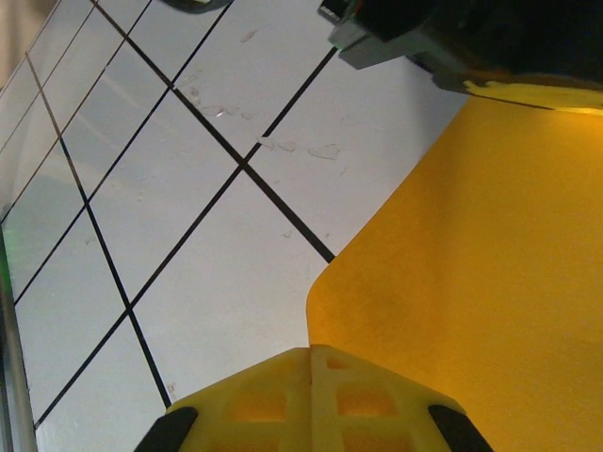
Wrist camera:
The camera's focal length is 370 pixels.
Operator: At what distance from the camera does the surface at (553, 28) appear?
Robot: 6.2 centimeters.
Operator: I want to know how far the surface at (197, 105) is from the camera.
Robot: 21.7 centimeters.
Operator: What's the distance from my viewpoint to the surface at (112, 272)?
Robot: 21.8 centimeters.
